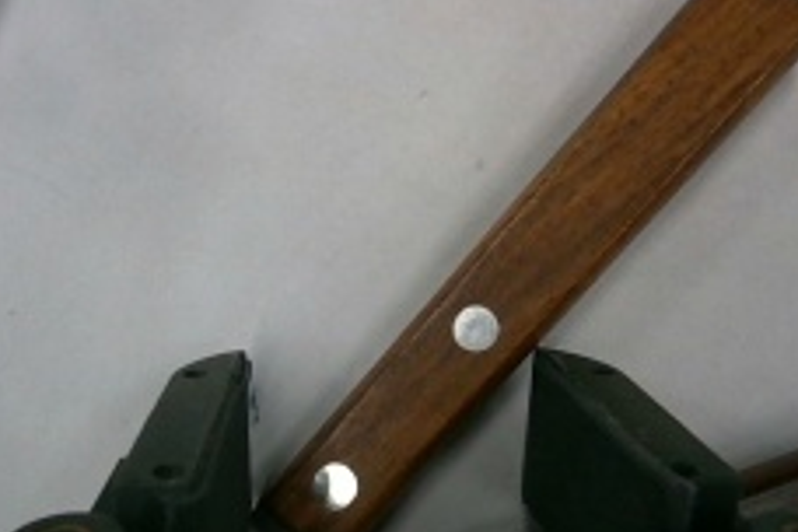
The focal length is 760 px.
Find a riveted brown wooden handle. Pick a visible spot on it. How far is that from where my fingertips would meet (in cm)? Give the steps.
Where the fingertips would meet: at (397, 401), depth ~ 11.2 cm
Riveted brown wooden handle: at (743, 29), depth ~ 9.8 cm
Forward = object depth - fingertip depth = 9.8 - 11.2 = -1.4 cm
Right of the fingertips ~ 4.4 cm
Down from the fingertips ~ -4.9 cm
Distance = sqrt(forward**2 + right**2 + down**2) = sqrt((-1.4)**2 + 4.4**2 + (-4.9)**2) = 6.7 cm
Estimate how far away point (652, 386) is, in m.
0.107
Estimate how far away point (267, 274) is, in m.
0.111
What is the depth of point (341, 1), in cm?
11.1
